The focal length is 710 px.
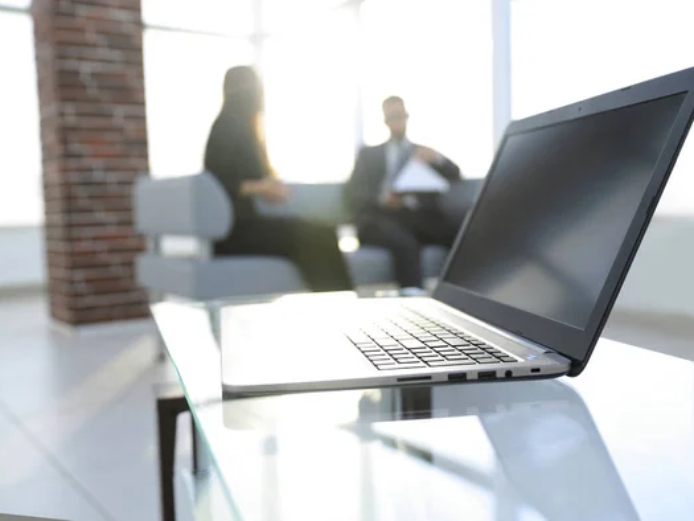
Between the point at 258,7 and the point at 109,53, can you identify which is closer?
the point at 109,53

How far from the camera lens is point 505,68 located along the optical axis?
4.41 metres

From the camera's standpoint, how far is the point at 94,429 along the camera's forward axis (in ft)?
6.94

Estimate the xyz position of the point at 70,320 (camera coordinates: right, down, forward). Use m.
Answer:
(-1.43, 0.31, 3.69)

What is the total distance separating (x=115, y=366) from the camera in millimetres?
2940

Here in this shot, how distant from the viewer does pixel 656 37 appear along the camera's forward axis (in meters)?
3.35

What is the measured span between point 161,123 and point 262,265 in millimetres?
4239

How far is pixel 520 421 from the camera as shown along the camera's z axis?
1.92 feet

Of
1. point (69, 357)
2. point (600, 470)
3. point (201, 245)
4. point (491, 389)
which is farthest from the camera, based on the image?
point (69, 357)

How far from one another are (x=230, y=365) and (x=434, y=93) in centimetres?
521

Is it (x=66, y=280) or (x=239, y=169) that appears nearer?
(x=239, y=169)

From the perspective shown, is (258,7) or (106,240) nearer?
(106,240)

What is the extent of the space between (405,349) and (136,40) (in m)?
3.51

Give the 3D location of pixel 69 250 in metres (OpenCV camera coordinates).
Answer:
(-1.43, -0.05, 3.66)

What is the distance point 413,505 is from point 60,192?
11.8 ft

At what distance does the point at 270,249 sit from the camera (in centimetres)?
270

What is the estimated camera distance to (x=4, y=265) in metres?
5.66

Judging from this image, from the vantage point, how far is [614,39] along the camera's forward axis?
3586mm

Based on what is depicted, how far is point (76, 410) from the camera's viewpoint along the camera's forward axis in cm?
231

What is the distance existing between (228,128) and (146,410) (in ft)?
3.57

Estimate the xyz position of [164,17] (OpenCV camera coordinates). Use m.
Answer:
(-1.64, -2.18, 6.41)

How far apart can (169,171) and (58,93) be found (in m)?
2.95

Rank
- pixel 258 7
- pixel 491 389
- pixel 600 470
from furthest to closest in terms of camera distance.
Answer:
pixel 258 7 → pixel 491 389 → pixel 600 470
